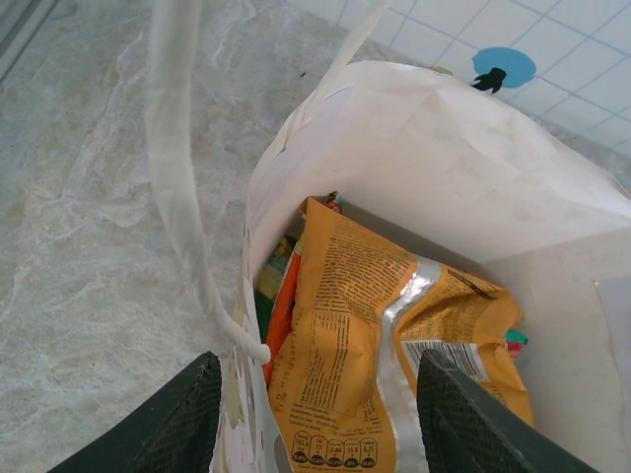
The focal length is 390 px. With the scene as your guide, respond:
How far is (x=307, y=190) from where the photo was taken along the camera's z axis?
9.26 inches

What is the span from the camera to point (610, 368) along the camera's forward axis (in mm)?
190

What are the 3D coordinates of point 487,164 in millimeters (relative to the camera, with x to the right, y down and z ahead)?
(82, -35, 181)

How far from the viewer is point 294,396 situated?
179 millimetres

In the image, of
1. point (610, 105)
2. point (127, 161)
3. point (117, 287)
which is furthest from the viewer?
point (610, 105)

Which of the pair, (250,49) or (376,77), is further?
(250,49)

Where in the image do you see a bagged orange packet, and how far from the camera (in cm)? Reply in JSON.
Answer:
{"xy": [365, 325], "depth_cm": 19.9}

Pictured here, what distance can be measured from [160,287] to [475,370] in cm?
26.2

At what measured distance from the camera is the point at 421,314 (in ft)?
0.760

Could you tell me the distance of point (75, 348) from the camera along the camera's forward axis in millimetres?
310

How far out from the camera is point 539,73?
1.721 ft

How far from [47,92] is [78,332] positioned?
0.759 ft

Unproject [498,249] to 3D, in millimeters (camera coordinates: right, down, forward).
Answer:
(119, 7, 248)

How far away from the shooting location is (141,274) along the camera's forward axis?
13.44 inches

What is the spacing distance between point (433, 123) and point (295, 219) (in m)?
0.110

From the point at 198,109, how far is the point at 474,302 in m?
0.328

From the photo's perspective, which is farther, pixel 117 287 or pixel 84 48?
pixel 84 48

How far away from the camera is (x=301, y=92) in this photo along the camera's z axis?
1.478ft
